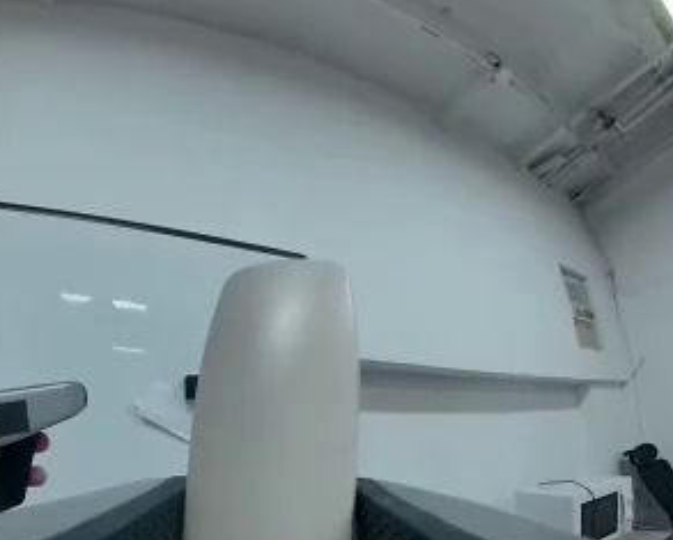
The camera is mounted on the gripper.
i need the depth for the spot at pixel 416,440
Report lengths in meters. Round it. Digits only.
1.2

Determine whether the telephone handset located at 267,527 is located at a distance greater than 0.04m from the camera.
yes

Which object, the spot at pixel 318,109 or the spot at pixel 136,56, has more distance to the camera?
spot at pixel 318,109

Tell me how far into the scene the spot at pixel 166,104 sits, measured from the camera. Report lengths in meters. Round it. Digits only.
1.2

The spot at pixel 540,81 is it farther from camera than the spot at pixel 451,435?
yes

Check whether the distance from the camera to the spot at pixel 212,444 exceeds 0.039m.
yes

